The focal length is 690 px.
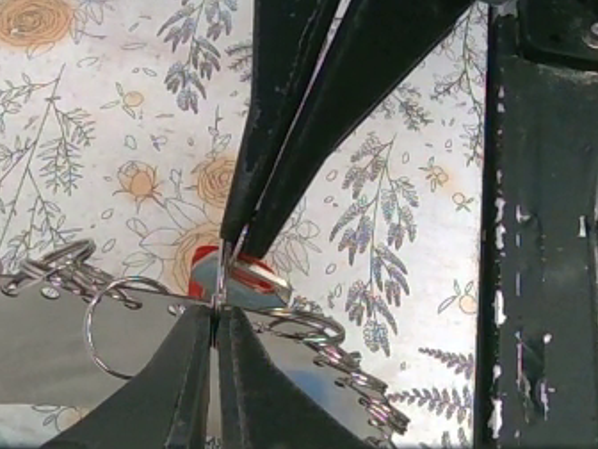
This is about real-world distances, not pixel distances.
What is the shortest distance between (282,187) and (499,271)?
0.180m

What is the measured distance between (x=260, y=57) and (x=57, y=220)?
0.186 meters

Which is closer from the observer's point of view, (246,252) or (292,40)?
(292,40)

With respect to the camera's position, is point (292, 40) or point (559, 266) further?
point (559, 266)

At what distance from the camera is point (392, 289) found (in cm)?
29.1

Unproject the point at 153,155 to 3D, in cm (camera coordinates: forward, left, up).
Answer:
(31.0, 6.6, 3.1)

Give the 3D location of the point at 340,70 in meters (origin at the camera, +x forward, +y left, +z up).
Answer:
(0.127, -0.007, 0.028)

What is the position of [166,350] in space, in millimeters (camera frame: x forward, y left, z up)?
(114, 22, -21)

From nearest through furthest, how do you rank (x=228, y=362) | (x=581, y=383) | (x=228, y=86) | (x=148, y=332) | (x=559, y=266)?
(x=228, y=362) < (x=148, y=332) < (x=581, y=383) < (x=559, y=266) < (x=228, y=86)

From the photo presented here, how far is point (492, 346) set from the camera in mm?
283

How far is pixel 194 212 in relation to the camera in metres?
0.297

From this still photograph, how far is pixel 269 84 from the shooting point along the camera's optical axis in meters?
0.132

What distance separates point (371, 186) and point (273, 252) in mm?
57

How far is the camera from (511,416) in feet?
0.882

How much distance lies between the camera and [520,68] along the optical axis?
0.364m

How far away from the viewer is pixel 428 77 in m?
0.355

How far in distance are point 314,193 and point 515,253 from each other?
9.0 centimetres

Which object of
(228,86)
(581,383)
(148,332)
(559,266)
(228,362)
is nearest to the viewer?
(228,362)

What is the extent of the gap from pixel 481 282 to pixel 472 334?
2.5cm

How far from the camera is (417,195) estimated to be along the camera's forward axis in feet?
1.039

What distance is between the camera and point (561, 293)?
0.981 ft

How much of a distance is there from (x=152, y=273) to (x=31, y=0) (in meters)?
0.174

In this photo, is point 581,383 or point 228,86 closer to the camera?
point 581,383
